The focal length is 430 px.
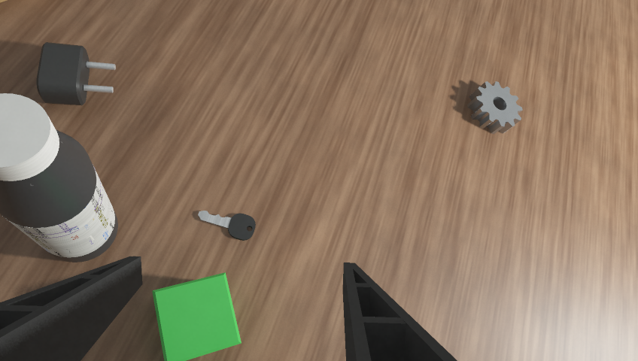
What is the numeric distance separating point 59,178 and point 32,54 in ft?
0.601

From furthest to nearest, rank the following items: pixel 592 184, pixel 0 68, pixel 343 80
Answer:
pixel 592 184 → pixel 343 80 → pixel 0 68

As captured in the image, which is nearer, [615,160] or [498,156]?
[498,156]

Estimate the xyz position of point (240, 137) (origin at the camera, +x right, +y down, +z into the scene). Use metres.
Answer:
(-0.060, -0.033, 0.327)

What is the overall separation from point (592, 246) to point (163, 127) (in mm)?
379

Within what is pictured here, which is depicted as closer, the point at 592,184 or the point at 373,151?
the point at 373,151

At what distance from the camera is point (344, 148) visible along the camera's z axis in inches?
13.76

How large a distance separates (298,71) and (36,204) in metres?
0.236

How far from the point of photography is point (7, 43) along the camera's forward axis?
0.303 metres

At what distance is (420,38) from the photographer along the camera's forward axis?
1.382 ft

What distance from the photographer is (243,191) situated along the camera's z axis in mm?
311

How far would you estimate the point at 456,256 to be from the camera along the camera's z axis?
0.342 m

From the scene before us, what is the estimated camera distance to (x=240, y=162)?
319 mm

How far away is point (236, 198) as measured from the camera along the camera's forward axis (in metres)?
0.308

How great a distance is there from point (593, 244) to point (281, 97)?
307mm

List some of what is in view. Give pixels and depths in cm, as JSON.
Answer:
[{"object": "gear", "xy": [494, 107], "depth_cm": 39.5}, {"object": "cube", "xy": [195, 318], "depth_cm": 23.4}, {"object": "key", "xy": [232, 223], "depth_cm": 29.7}, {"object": "bottle", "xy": [51, 185], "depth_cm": 17.5}, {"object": "plug", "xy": [67, 74], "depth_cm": 28.0}]

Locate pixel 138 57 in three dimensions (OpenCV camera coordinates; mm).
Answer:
(-138, -94, 327)

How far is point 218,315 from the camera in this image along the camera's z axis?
23.8 centimetres
